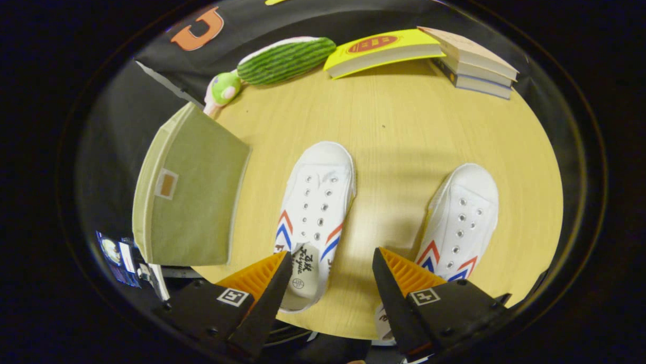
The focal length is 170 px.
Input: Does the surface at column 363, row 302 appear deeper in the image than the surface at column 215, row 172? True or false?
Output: False
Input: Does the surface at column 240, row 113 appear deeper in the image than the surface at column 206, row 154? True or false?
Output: True
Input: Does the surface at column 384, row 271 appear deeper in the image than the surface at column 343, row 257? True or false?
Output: False
